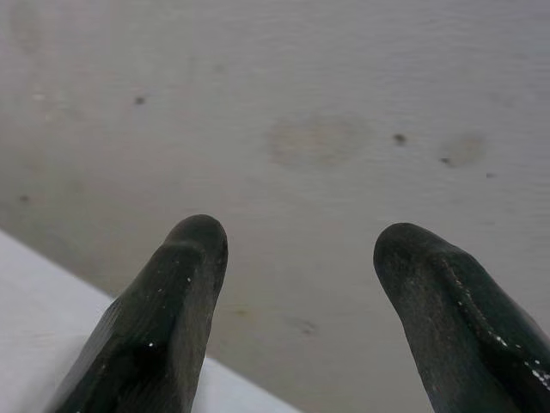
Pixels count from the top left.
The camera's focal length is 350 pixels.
nearer the camera, point (507, 98) or point (363, 89): point (507, 98)
point (369, 45) depth (from camera): 23.5cm
point (262, 65) or point (466, 113) in front: point (466, 113)
point (290, 332) range from camera: 34.2cm
